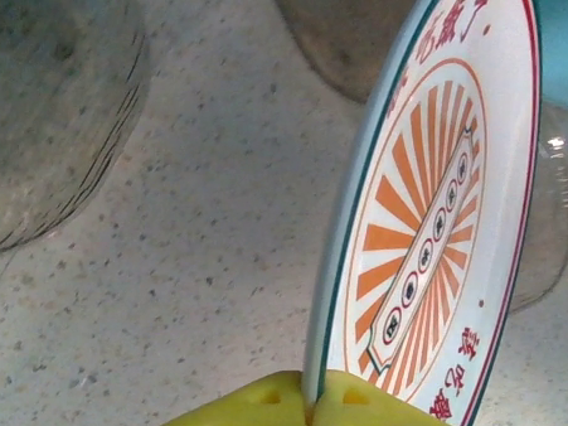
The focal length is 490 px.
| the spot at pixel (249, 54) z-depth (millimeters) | 253 |
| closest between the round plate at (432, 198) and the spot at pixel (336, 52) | round plate at (432, 198) |
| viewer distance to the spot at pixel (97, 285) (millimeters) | 219 |
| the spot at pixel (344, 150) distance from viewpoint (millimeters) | 278 |
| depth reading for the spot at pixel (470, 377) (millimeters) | 203 |
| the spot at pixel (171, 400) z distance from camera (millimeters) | 233 |
